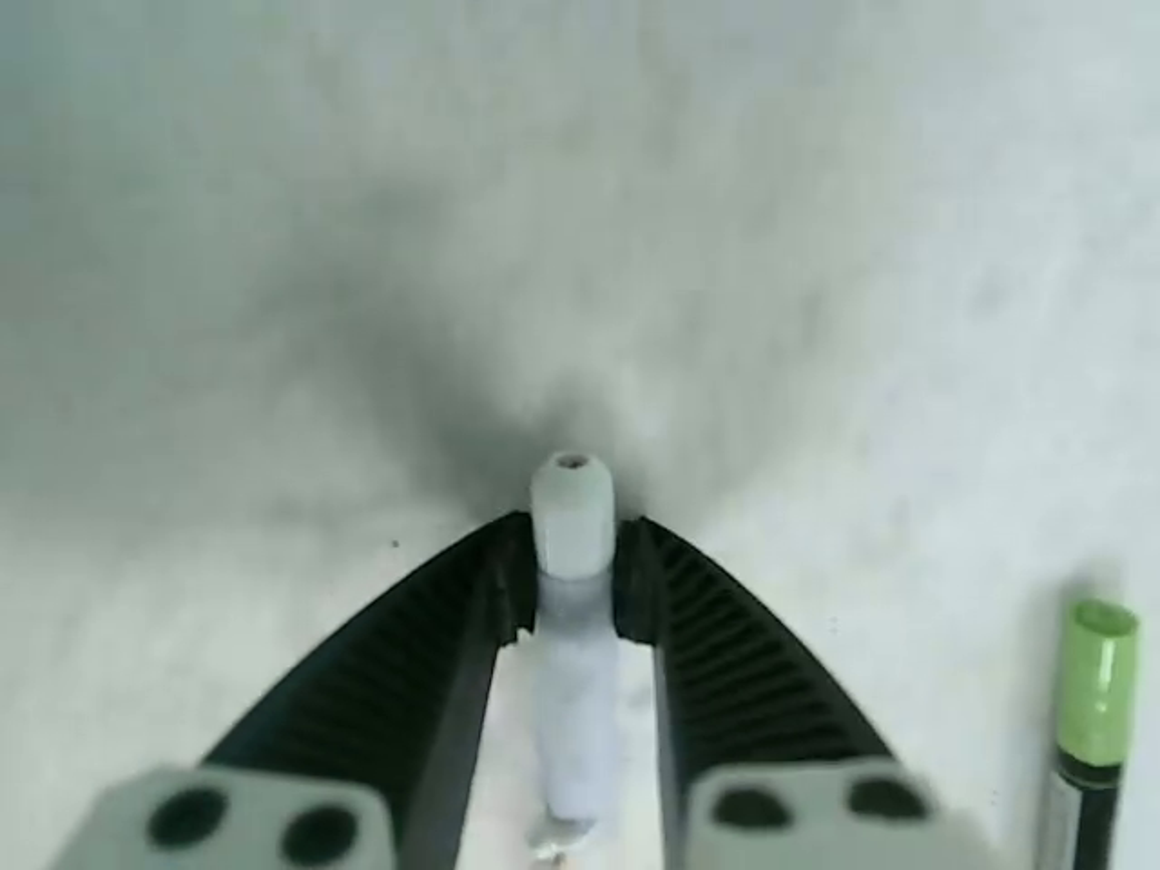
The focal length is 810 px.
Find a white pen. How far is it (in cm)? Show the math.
Position in the image: (573, 499)
Edges: (536, 656), (614, 657)
Size in the image = sqrt((614 - 536)^2 + (657 - 656)^2) = 78 px
Actual size ≈ 1.3 cm
Depth = focal length * actual size / size in the image = 810 * 1.3 / 78 = 13.5 cm
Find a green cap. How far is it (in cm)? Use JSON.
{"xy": [1095, 696], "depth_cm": 15.3}
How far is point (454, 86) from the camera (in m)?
0.115
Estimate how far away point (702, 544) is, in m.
0.148
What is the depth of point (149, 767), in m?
0.160
